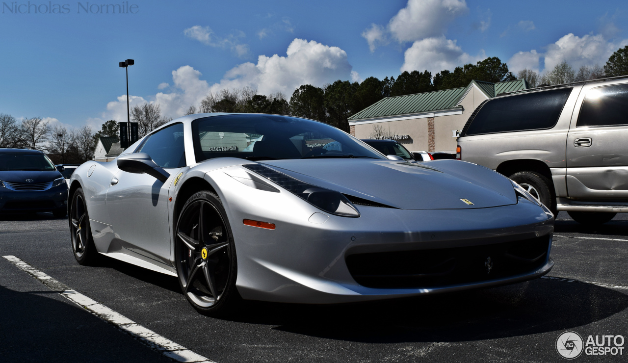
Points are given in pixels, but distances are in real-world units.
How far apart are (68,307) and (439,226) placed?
88.3 inches

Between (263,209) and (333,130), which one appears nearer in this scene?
(263,209)

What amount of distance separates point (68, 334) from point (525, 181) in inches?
216

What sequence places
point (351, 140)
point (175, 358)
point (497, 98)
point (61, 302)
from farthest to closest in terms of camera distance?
1. point (497, 98)
2. point (351, 140)
3. point (61, 302)
4. point (175, 358)

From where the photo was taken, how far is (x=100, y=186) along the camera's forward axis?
4.34m

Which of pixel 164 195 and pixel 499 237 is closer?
pixel 499 237

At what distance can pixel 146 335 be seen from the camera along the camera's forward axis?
103 inches

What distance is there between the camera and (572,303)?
306 cm

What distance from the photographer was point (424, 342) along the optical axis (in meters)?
2.42

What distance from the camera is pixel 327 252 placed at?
94.0 inches

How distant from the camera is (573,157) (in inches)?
241

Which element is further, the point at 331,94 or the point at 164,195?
the point at 331,94

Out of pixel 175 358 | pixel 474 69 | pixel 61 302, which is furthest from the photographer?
pixel 474 69

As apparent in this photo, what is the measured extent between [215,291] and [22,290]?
169cm

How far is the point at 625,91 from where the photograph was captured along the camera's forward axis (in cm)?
591

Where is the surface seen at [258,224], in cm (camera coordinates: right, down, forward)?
(-27, 21, 258)

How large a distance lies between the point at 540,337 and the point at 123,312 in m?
2.24

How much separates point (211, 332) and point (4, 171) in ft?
31.0

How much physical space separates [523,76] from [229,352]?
79871 mm

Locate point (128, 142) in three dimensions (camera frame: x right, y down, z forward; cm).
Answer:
(-1137, -242, 3250)

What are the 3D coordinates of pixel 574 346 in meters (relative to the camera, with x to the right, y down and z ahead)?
(1.15, 0.73, 2.34)

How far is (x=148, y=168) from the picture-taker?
355cm

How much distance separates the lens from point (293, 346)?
243cm
